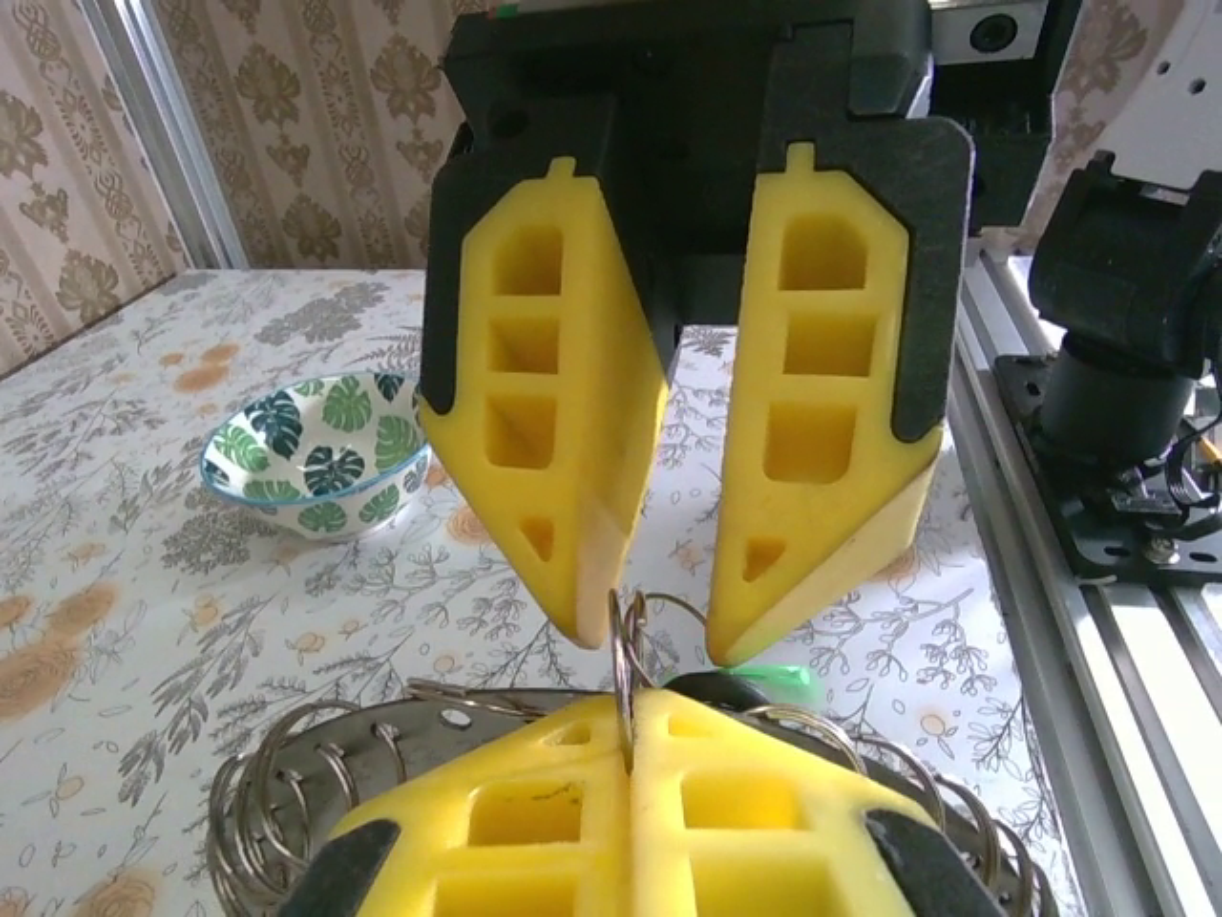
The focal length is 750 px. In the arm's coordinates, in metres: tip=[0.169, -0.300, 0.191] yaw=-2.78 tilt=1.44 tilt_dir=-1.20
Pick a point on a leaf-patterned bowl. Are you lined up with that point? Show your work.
Leaf-patterned bowl: at (329, 453)
Where the gripper would land, going straight down: below the picture
Gap right in the picture ≈ -0.187 m
Gap up in the picture ≈ 0.304 m
Picture right, in the arm's axes = (cos(yaw), sin(yaw)) = (cos(-2.78), sin(-2.78)) = (-0.935, -0.354)
Picture up, in the arm's axes = (-sin(yaw), cos(yaw)) = (0.354, -0.935)
Move = gap right × picture right + gap up × picture up = -0.187 × (-0.935, -0.354) + 0.304 × (0.354, -0.935) = (0.282, -0.218) m
Goal = tip + move = (0.169, -0.300) + (0.282, -0.218) = (0.451, -0.518) m
Length of the move = √(0.282² + (-0.218)²) = 0.356 m
Lined up (within 0.02 m)? 0.356 ≥ 0.02, so no
